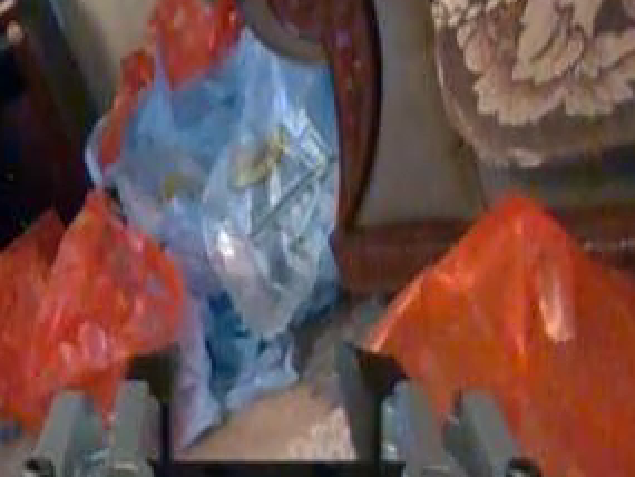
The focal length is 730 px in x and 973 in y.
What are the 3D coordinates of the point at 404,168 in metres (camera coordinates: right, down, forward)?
(0.116, -0.075, 1.028)

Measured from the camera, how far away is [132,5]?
2.50 metres

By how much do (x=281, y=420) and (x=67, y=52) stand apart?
147.6 cm

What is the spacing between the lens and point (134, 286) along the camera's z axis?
117.3cm

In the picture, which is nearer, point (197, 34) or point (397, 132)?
point (397, 132)

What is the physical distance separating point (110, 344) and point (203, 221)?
0.786 ft

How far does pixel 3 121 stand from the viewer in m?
2.13

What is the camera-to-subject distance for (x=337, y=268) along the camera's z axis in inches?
47.16

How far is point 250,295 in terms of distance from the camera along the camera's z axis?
4.004ft

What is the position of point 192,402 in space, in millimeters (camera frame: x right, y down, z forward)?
(-208, 200, 1198)

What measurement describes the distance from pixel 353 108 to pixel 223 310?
1.409 ft

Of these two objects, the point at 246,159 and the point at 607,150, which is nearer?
the point at 607,150

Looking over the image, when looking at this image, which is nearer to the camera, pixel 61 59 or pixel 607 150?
pixel 607 150

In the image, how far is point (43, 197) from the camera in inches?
87.13

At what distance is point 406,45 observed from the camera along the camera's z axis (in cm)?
93.8

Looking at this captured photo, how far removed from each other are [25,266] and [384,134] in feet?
2.46

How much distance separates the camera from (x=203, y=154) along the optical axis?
1.47 meters
